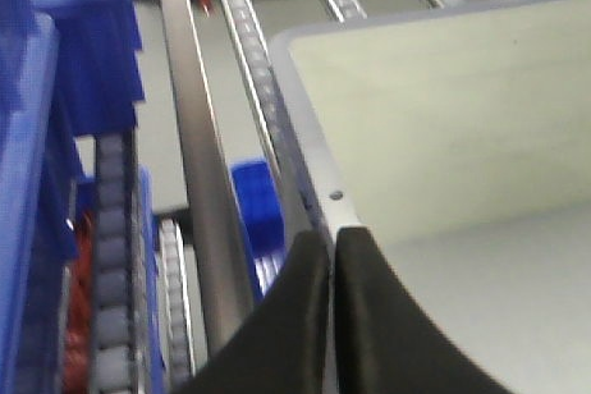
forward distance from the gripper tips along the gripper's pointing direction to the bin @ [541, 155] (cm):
36
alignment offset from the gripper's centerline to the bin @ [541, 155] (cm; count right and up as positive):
17, -15
